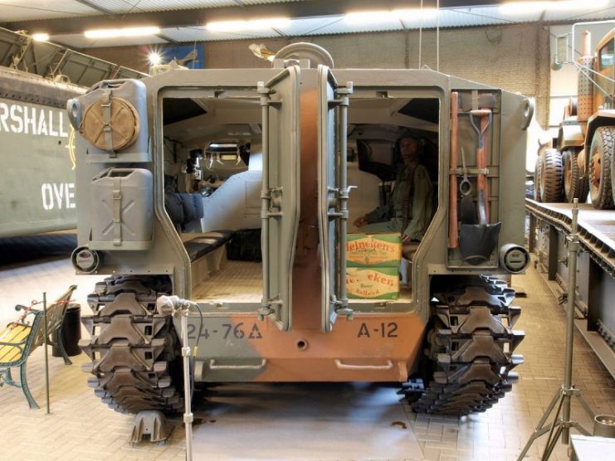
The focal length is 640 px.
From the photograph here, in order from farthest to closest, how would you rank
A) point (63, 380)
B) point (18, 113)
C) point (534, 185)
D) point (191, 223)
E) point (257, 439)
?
point (534, 185), point (18, 113), point (191, 223), point (63, 380), point (257, 439)

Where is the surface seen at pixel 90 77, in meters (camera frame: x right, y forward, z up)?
(-4.52, 13.29, 3.20)

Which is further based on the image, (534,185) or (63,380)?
(534,185)

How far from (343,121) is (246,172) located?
337 centimetres

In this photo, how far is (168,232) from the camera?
3879 mm

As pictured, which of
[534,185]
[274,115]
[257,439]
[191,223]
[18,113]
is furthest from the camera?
[534,185]

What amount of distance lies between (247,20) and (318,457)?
14.4 metres

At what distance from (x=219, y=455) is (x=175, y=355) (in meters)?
0.69

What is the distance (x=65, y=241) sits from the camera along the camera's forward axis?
45.8 ft

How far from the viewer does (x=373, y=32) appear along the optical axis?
758 inches

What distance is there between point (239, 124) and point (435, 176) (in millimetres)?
1934

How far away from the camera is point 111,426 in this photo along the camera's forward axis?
4.47 m

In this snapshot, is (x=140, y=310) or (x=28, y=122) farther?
(x=28, y=122)

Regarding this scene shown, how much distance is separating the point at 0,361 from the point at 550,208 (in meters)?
6.33

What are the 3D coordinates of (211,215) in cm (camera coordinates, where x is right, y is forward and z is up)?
(-104, 687, 16)

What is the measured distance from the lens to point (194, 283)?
15.4ft

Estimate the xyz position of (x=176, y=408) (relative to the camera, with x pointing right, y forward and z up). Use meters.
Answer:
(-0.86, 4.20, -1.17)

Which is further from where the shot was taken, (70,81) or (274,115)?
(70,81)

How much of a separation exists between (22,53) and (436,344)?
9.25 metres

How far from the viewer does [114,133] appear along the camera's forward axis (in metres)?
3.66

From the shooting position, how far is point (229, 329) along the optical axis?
12.9 feet

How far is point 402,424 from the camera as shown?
443 cm

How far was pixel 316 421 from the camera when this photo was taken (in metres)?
4.51
